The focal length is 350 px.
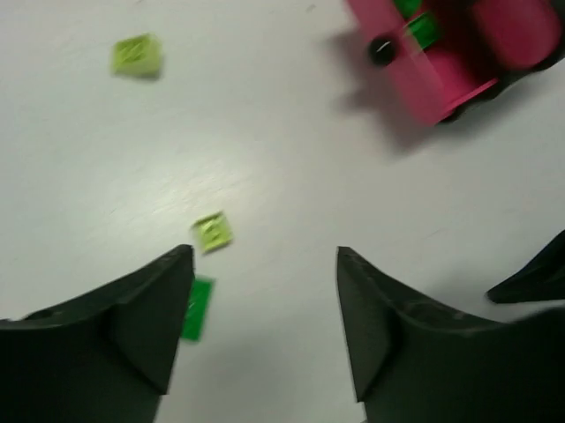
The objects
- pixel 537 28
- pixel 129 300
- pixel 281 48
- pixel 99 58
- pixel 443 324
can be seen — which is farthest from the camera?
pixel 281 48

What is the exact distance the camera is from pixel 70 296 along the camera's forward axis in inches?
13.10

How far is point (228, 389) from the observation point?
0.35 metres

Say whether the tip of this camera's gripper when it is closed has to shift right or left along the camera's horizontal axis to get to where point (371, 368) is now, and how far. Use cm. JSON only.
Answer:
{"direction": "right", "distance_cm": 3.1}

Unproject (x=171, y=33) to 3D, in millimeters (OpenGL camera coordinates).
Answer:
(-119, 209, -393)

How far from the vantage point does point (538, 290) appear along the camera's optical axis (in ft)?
0.71

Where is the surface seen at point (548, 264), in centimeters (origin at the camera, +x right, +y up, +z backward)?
(18.3, -3.4, -23.0)

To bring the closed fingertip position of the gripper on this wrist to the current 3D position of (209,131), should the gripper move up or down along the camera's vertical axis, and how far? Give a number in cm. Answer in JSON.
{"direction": "up", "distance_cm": 11.0}

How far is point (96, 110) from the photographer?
1.191ft

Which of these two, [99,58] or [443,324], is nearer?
[443,324]

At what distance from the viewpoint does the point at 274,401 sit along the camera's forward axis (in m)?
0.36

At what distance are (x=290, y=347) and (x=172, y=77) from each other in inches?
12.79

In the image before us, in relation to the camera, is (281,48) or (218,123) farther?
(281,48)

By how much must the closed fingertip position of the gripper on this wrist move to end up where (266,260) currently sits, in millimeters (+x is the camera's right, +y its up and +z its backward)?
(-5, -33, -230)

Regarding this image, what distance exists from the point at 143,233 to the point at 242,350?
15.9 centimetres

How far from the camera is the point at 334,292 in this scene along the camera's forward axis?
0.39 meters

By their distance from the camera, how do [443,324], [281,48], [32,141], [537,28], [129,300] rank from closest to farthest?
[443,324], [129,300], [537,28], [32,141], [281,48]

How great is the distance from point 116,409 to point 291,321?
307 millimetres

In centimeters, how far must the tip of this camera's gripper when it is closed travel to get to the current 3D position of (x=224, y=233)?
21.4

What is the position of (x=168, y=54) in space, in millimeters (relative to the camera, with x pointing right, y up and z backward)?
(-122, 182, -389)

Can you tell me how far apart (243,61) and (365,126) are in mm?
167

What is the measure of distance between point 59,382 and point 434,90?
0.37 metres

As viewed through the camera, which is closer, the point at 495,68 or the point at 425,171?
the point at 495,68

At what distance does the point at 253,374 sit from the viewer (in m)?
0.36

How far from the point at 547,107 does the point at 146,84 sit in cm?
55.0

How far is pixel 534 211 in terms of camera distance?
466mm

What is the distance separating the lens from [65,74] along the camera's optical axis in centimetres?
36.2
